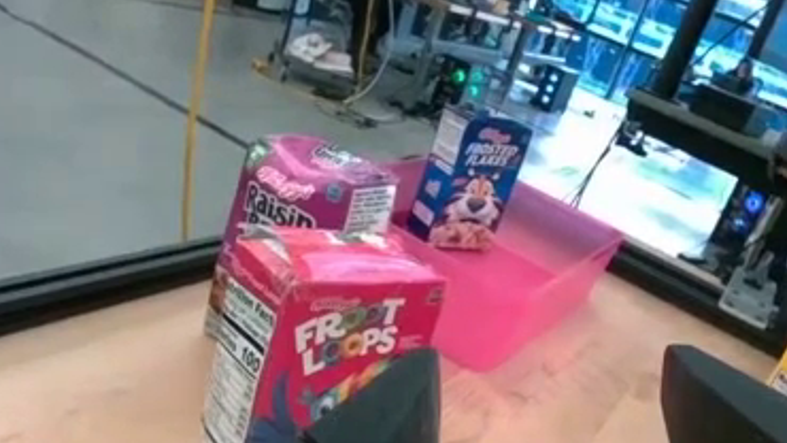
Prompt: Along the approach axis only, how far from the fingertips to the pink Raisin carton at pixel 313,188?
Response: For the fingertips to be even with the pink Raisin carton at pixel 313,188, the arm must advance 22.9 cm.

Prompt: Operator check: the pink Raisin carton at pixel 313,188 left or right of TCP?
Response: To bring the tool in line with the pink Raisin carton at pixel 313,188, nudge it left.

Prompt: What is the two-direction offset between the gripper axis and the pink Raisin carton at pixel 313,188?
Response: To line the gripper up with the pink Raisin carton at pixel 313,188 in its own frame, it should move 9.3 cm to the left and 3.1 cm down.

